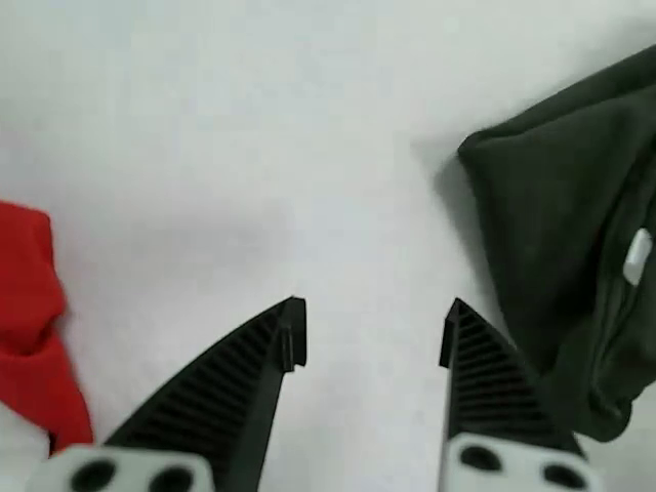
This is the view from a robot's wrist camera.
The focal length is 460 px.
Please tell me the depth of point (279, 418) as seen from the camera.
22.8 cm

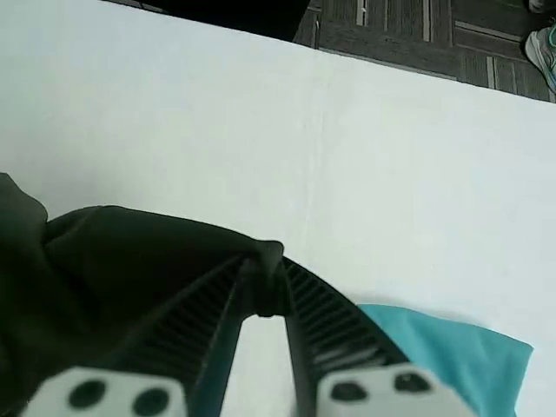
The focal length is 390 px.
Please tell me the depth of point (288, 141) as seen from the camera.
31.9 cm

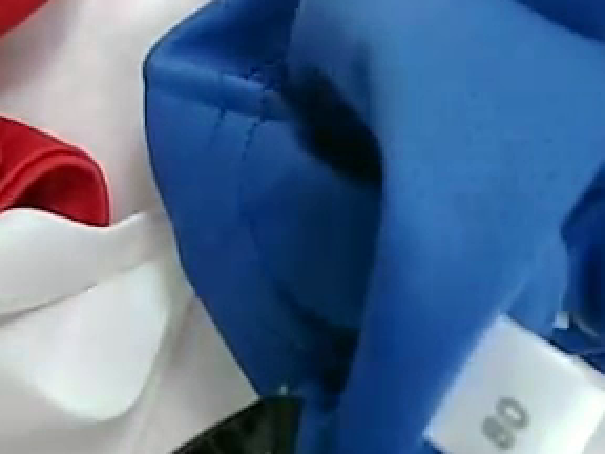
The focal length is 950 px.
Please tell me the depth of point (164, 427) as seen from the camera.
17.0 cm

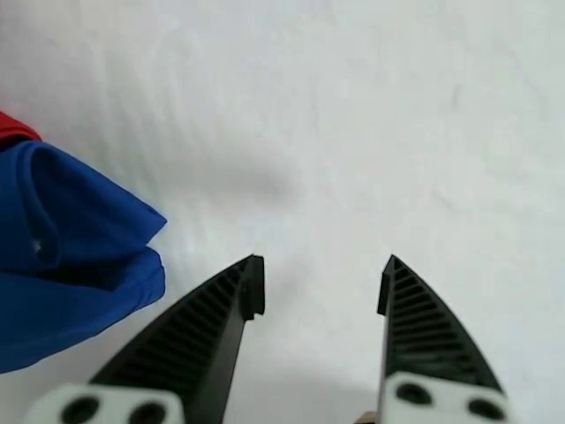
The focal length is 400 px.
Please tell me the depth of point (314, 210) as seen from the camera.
16.3 cm

